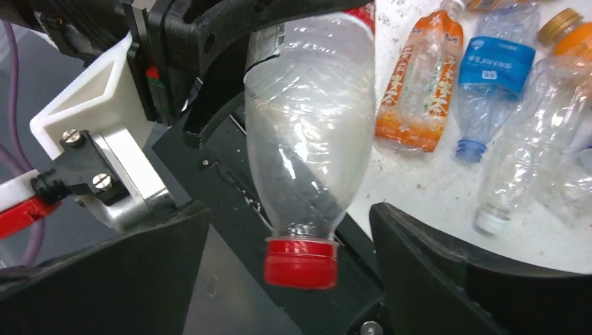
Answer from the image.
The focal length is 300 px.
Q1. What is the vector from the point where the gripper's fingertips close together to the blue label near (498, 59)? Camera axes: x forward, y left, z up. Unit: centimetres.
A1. (22.2, -25.7, 15.2)

